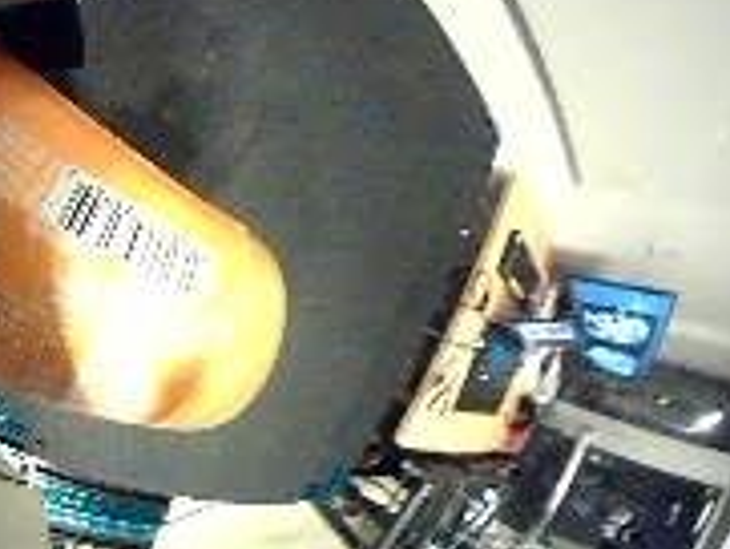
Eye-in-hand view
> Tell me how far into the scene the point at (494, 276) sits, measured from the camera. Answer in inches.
30.2
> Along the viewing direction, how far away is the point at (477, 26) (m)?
0.469
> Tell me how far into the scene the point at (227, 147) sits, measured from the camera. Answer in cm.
29.9
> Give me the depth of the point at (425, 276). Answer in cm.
54.6
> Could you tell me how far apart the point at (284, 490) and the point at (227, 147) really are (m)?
0.488
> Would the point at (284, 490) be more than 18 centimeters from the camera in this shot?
yes
